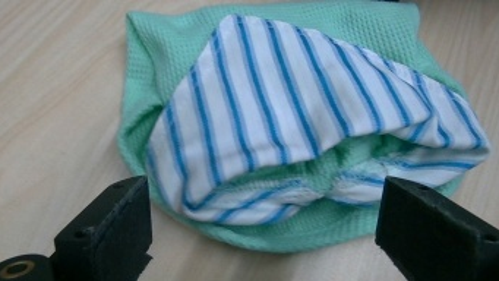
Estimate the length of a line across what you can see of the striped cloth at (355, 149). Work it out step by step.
True span ≈ 12.6 cm
Opposite edges: (169, 103), (457, 175)
Apparent span = √((457 - 169)² + (175 - 103)²) = 297 px
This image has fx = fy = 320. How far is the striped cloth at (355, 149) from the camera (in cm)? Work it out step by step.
Depth = focal length · true span / apparent span = 320 · 12.6 / 297 = 13.6 cm
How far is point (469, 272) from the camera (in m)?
0.065
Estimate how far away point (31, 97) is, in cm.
15.7
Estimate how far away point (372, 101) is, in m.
0.124
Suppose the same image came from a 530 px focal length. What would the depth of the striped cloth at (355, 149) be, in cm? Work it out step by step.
Depth = focal length · true span / apparent span = 530 · 12.6 / 297 = 22.5 cm
